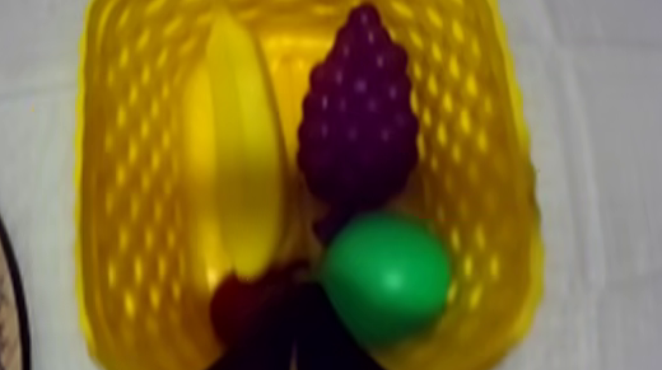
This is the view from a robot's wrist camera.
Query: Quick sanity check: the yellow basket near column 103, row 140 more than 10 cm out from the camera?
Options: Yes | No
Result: Yes
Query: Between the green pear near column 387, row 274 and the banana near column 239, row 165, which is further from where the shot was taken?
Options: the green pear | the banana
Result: the banana
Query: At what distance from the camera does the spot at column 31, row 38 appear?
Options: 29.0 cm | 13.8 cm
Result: 29.0 cm
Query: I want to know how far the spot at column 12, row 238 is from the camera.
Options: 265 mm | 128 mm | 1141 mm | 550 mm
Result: 265 mm
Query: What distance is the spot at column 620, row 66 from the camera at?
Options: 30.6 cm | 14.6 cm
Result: 30.6 cm
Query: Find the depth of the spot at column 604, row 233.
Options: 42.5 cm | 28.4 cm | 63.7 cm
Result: 28.4 cm
